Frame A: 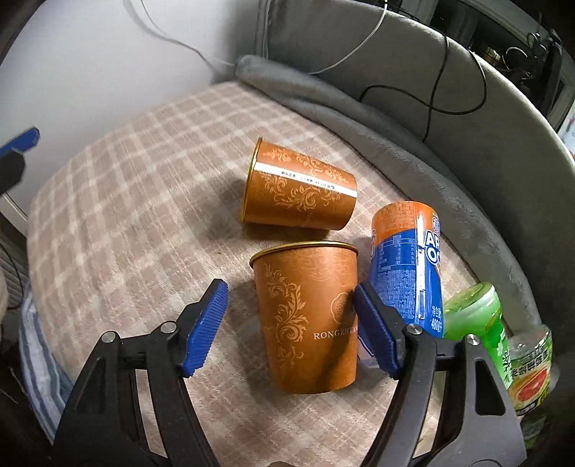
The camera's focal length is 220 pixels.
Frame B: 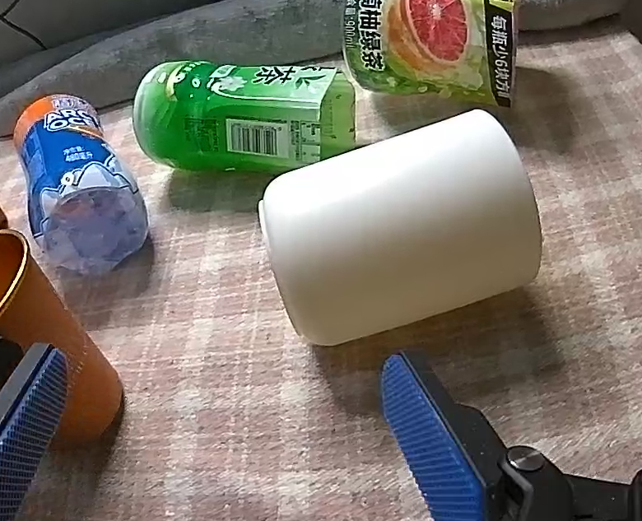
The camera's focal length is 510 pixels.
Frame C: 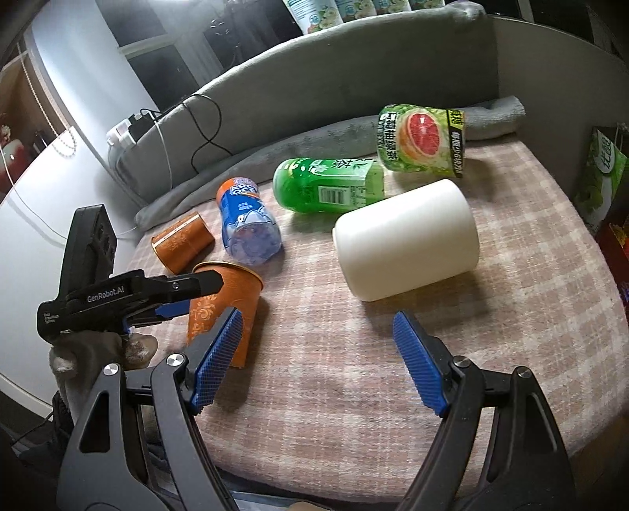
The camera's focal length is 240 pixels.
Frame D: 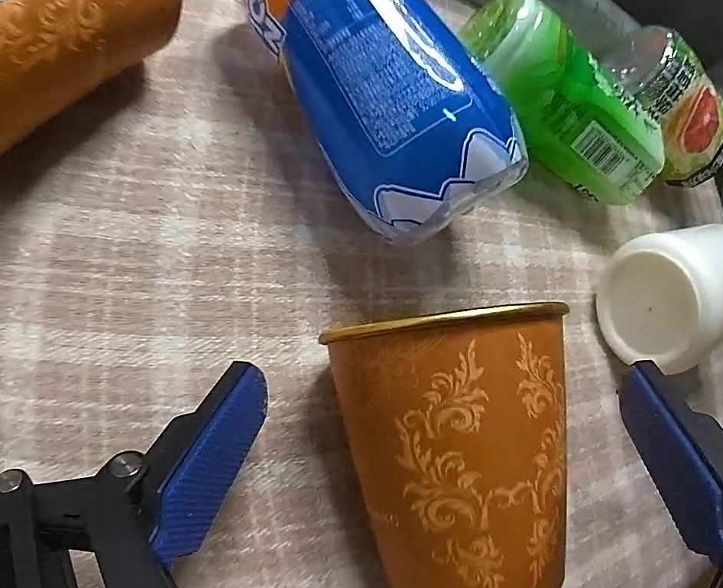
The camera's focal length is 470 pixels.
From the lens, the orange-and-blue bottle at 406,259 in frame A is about 13.6 cm away.
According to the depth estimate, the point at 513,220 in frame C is 17.8 cm from the camera.
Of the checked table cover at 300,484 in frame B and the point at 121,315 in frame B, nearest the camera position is the checked table cover at 300,484 in frame B.
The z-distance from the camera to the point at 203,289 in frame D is 14.4 cm.
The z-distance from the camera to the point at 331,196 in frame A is 16.1 cm.
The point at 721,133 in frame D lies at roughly 23.4 cm from the camera.
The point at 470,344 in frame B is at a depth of 20.2 cm.
